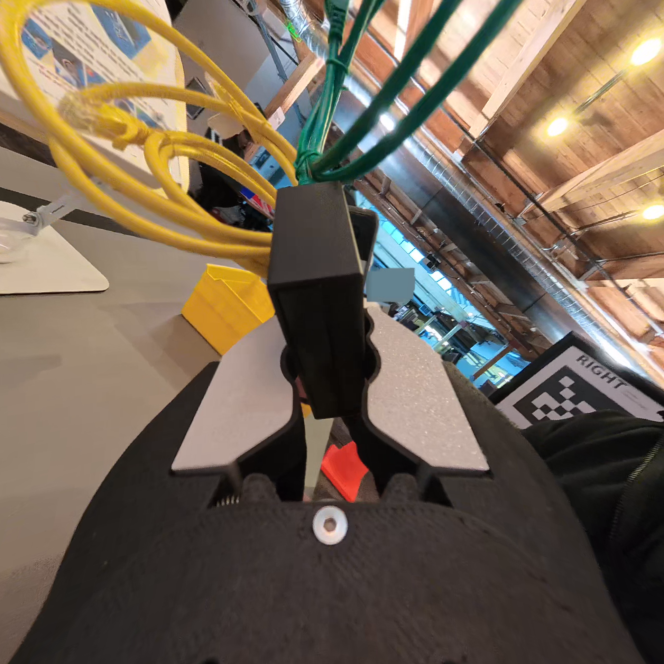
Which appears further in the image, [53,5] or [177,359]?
[177,359]

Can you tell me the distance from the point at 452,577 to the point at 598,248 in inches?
201.53

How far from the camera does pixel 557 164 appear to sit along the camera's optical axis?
319.0 centimetres

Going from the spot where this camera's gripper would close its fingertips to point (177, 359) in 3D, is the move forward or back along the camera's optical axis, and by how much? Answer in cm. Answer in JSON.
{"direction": "forward", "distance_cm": 25.8}

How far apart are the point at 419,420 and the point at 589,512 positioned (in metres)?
0.35

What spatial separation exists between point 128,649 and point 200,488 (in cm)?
2.3

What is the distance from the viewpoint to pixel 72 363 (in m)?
0.28

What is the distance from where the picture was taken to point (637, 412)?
567 millimetres

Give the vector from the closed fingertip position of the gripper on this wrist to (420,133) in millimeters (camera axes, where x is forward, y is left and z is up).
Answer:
(3448, -1134, 2546)

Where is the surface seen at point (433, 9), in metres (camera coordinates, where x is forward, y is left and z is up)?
(2.947, -1.070, 3.416)

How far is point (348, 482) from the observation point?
1712mm

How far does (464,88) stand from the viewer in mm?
3391

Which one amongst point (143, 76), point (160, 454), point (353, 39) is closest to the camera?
point (160, 454)

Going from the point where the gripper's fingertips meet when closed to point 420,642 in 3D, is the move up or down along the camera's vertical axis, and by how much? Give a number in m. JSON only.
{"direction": "down", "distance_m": 0.052}

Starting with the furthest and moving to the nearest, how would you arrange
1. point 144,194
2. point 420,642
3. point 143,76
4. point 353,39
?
point 143,76, point 353,39, point 144,194, point 420,642

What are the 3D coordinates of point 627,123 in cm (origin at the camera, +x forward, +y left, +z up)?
(238.3, -253.1, 178.2)

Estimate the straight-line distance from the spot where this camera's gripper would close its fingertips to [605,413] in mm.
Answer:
430

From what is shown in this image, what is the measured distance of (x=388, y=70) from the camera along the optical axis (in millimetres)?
3811

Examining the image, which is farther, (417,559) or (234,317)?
(234,317)

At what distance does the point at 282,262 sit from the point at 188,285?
1.929 ft

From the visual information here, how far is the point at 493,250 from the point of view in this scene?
416.1 cm

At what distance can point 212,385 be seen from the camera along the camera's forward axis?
8.3 centimetres

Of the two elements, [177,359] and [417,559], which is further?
[177,359]

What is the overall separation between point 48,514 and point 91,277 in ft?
1.03

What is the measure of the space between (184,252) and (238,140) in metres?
3.08

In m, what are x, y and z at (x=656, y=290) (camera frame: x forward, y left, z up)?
(3.412, -3.971, 0.506)

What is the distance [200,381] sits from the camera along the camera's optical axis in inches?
3.32
